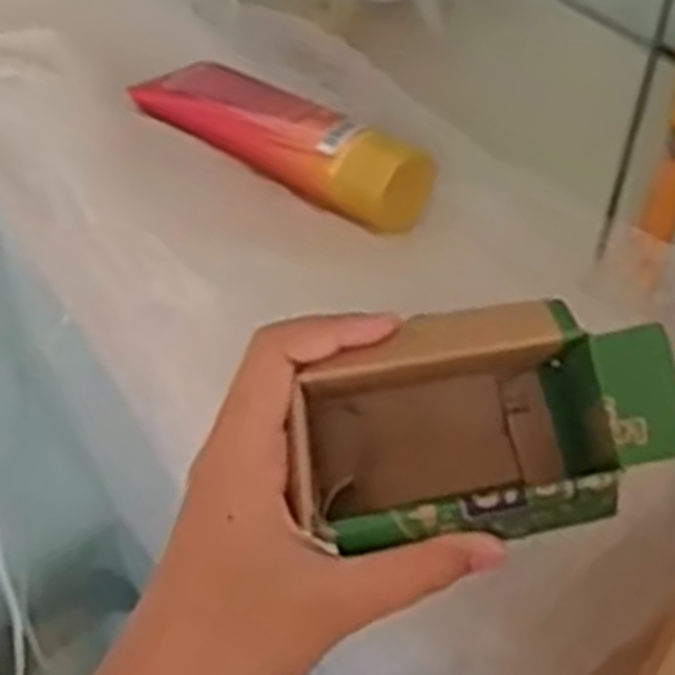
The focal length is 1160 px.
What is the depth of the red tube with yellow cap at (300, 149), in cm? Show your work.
Edge pixels: (146, 81), (427, 205)
Actual size ≈ 16.8 cm
Size in pixels = √((427 − 146)² + (205 − 81)²) = 307 px
Depth = focal length × actual size / size in pixels = 1160 × 16.8 / 307 = 63.5 cm
